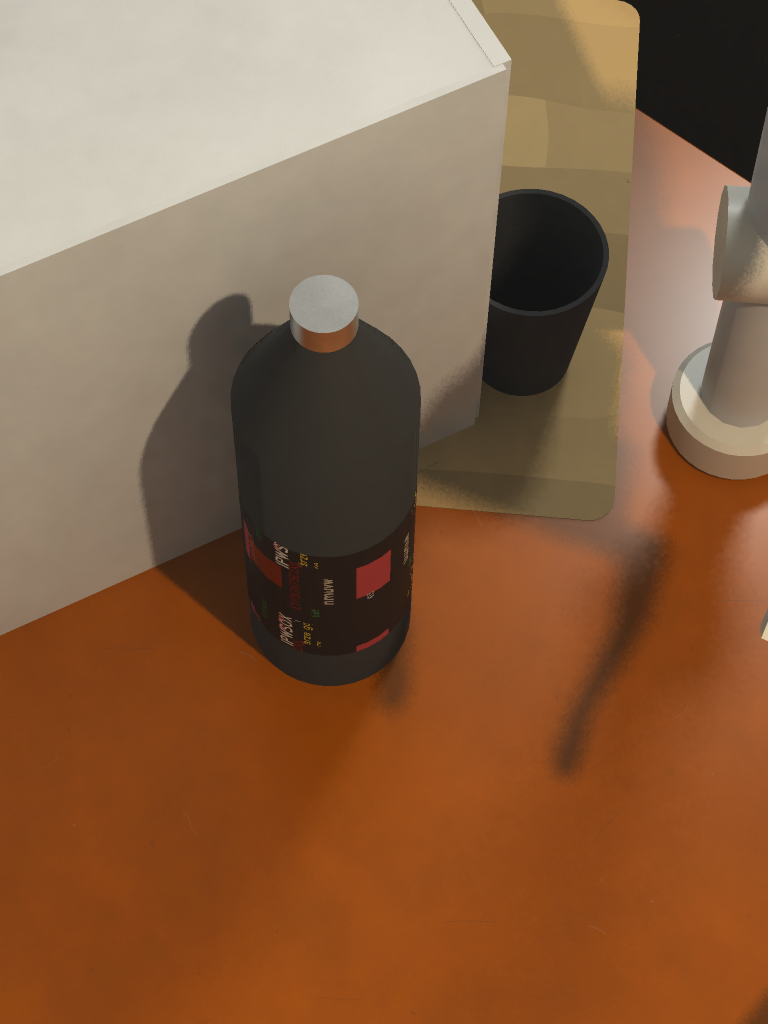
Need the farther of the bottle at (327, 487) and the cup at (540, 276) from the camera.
the cup
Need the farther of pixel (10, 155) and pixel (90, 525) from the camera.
pixel (90, 525)
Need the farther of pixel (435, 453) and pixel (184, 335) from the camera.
pixel (435, 453)
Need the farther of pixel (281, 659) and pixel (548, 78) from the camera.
pixel (548, 78)
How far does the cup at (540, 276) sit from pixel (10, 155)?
0.40 m
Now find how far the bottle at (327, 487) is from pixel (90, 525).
0.20 m
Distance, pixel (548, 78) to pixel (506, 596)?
0.36 m
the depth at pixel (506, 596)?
1.29 m
